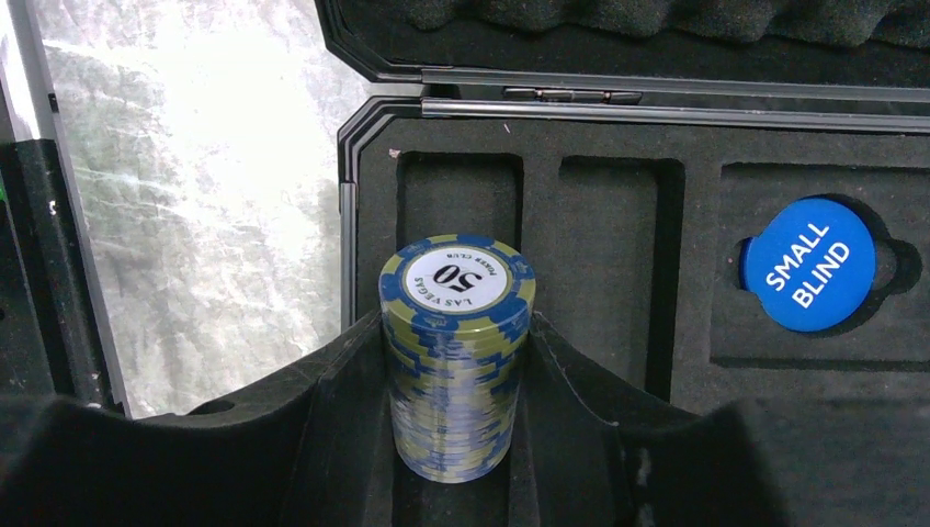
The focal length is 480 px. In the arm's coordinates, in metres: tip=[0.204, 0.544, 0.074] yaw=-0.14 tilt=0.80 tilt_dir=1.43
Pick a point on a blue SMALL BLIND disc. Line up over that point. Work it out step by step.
Blue SMALL BLIND disc: at (808, 264)
Spot straight below the gripper: (455, 321)
Offset right in the image ≈ 0.127 m
Offset up in the image ≈ 0.016 m
Image right, in the arm's axes = (cos(yaw), sin(yaw)) = (cos(-0.14), sin(-0.14)) = (0.990, -0.140)
Image up, in the arm's axes = (-sin(yaw), cos(yaw)) = (0.140, 0.990)
Move = offset right × image right + offset up × image up = 0.127 × (0.990, -0.140) + 0.016 × (0.140, 0.990) = (0.128, -0.002) m
New position = tip + move = (0.204, 0.544) + (0.128, -0.002) = (0.332, 0.542) m
Length of the move = √(0.128² + (-0.002)²) = 0.128 m
Lined up to begin with (within 0.02 m)? 0.128 ≥ 0.02, so no
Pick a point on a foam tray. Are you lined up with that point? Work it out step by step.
Foam tray: at (702, 384)
Spot straight below the gripper: (455, 321)
Offset right in the image ≈ 0.082 m
Offset up in the image ≈ -0.023 m
Image right, in the arm's axes = (cos(yaw), sin(yaw)) = (cos(-0.14), sin(-0.14)) = (0.990, -0.140)
Image up, in the arm's axes = (-sin(yaw), cos(yaw)) = (0.140, 0.990)
Move = offset right × image right + offset up × image up = 0.082 × (0.990, -0.140) + (-0.023) × (0.140, 0.990) = (0.078, -0.034) m
New position = tip + move = (0.204, 0.544) + (0.078, -0.034) = (0.282, 0.510) m
Length of the move = √(0.078² + (-0.034)²) = 0.085 m
Lined up (within 0.02 m)? 0.085 ≥ 0.02, so no
